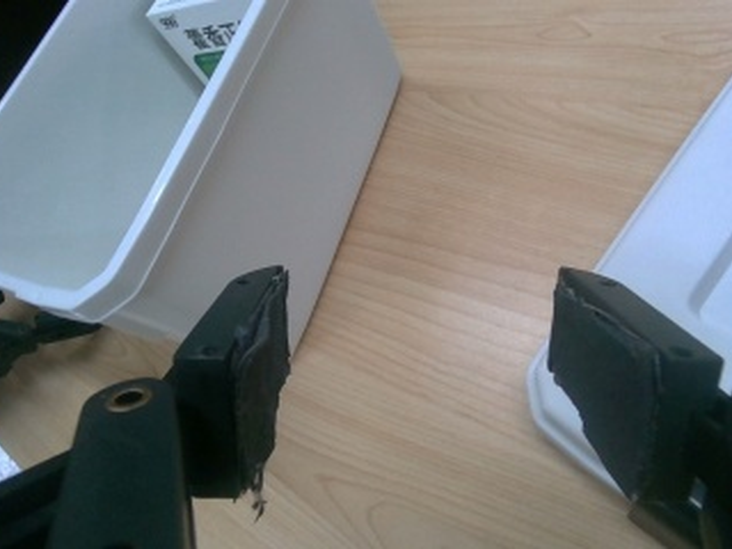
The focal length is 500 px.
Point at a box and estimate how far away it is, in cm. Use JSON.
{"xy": [72, 234], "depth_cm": 31.1}
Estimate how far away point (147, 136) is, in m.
0.346
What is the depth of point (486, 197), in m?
0.270
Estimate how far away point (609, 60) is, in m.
0.274
